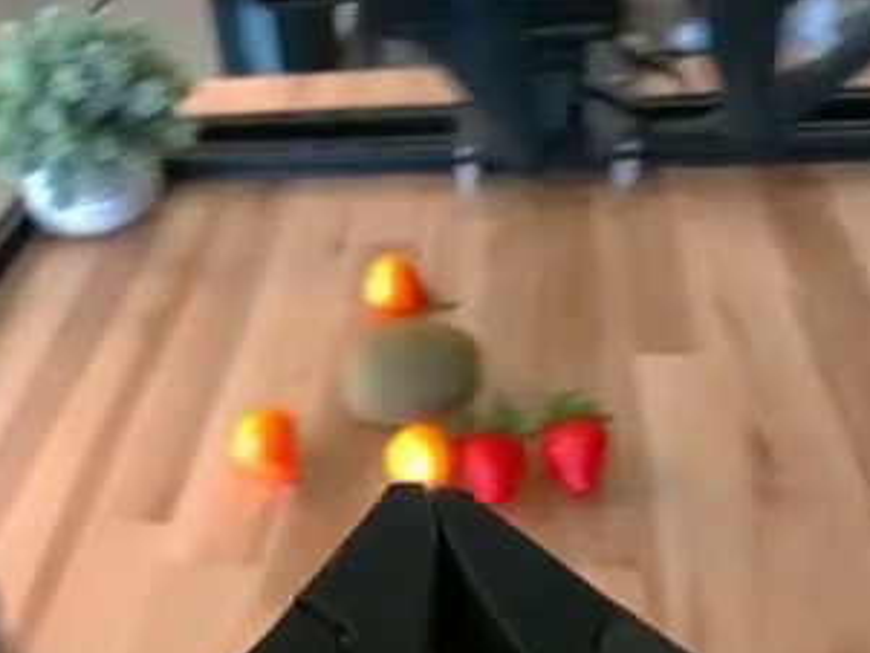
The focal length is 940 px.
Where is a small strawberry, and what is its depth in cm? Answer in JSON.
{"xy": [576, 437], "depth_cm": 42.5}
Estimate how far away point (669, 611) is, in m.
0.381
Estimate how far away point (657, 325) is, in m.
0.521
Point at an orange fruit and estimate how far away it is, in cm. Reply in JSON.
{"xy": [397, 293], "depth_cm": 54.5}
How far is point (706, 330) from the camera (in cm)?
51.1
